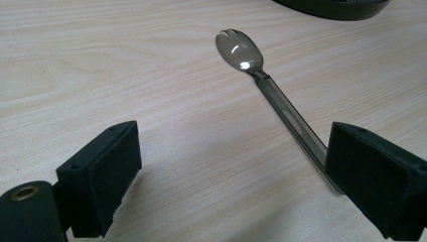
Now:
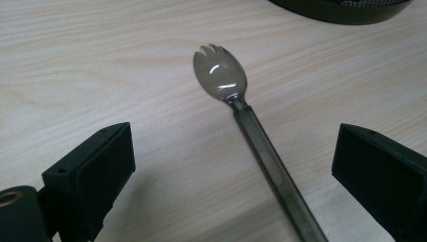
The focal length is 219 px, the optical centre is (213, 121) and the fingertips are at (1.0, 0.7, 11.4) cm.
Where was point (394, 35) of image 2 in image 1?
[377, 29]
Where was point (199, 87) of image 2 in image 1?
[223, 61]
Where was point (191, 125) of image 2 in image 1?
[221, 89]
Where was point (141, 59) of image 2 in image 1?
[171, 39]
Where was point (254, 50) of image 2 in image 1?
[264, 36]
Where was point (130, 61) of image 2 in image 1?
[161, 40]
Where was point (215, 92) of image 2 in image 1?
[237, 65]
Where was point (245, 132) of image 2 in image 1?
[267, 95]
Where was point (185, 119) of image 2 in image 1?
[215, 84]
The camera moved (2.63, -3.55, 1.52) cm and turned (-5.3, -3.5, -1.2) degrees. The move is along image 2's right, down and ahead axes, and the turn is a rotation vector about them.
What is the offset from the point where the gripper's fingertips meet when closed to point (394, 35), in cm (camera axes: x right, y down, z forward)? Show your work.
Same point in image 1: (377, 29)
Lens distortion: small
With the camera's turn undone = (377, 29) rotated by (5.3, 3.5, 1.2) degrees = (410, 3)
Shift in y = 3 - 35 = -32 px
Pixels from centre = 3 - 121 = -118 px
Depth = (focal length * move down - pixels from centre * move ahead) / shift = (219 * (-3.55) - (-118) * 1.52) / (-32) = (-777.45 - (-179.36)) / (-32) = -598.09 / (-32) = 18.7 cm
Right of the camera: about 15.6 cm
Down from the camera: about -7.4 cm
From the fingertips = (right, down, depth) - fingertips = (15.6, -7.4, 18.7) - (1.0, 0.7, 11.4) = (14.6, -8.1, 7.3) cm
Would the fingertips close on that exact spot? no
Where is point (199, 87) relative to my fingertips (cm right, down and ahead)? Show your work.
Same point in image 1: (223, 61)
Lens distortion: small
With the camera's turn undone = (223, 61) rotated by (5.3, 3.5, 1.2) degrees = (239, 39)
Shift in y = 39 - 87 = -48 px
Pixels from centre = 39 - 121 = -82 px
Depth = (focal length * move down - pixels from centre * move ahead) / shift = (219 * (-3.55) - (-82) * 1.52) / (-48) = (-777.45 - (-124.64)) / (-48) = -652.81 / (-48) = 13.6 cm
Right of the camera = (x - centre x) * depth / focal length = (199 - 213) * 13.6 / 219 = -0.9 cm
Down from the camera = (y - centre y) * depth / focal length = (87 - 121) * 13.6 / 219 = -2.1 cm
From the fingertips = (right, down, depth) - fingertips = (-0.9, -2.1, 13.6) - (1.0, 0.7, 11.4) = (-1.9, -2.8, 2.2) cm
Would the fingertips close on that exact spot? no
